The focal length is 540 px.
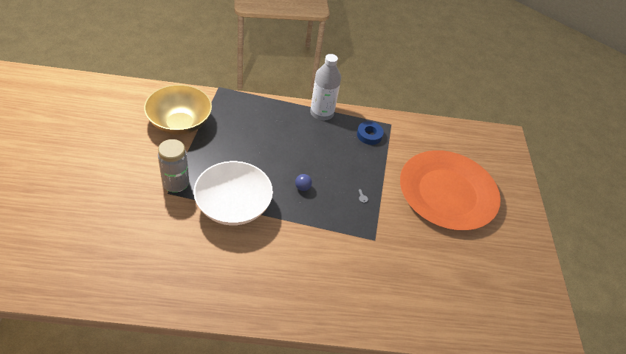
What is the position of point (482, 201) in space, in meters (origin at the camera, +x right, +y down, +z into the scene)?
(0.411, 0.060, 1.302)

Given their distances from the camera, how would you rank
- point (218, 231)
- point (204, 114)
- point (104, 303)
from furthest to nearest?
point (204, 114), point (218, 231), point (104, 303)

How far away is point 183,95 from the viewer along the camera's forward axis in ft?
4.55

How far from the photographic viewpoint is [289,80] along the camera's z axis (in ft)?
9.37

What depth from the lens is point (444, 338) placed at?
42.10 inches

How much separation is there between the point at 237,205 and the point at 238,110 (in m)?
0.31

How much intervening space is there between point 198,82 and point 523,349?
214.1 centimetres

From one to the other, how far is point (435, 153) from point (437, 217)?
0.20 meters

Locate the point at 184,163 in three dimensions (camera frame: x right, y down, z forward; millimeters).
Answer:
(-280, -30, 1166)

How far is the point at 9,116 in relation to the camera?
131.4 centimetres

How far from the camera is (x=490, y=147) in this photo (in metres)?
1.44

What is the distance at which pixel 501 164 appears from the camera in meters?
1.40

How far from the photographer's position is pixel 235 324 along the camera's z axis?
104.0 cm

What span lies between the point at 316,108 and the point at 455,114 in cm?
161.6

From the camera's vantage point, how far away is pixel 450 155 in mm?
1378

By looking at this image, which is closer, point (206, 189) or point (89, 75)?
point (206, 189)

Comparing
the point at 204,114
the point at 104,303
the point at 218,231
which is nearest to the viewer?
the point at 104,303

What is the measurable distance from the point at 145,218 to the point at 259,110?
0.43 m

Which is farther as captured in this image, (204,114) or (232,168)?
(204,114)

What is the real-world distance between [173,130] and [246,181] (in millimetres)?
215

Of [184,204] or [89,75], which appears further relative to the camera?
[89,75]

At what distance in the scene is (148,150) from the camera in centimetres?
129.5

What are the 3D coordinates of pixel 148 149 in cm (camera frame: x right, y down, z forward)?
(-39.7, -6.7, 129.8)
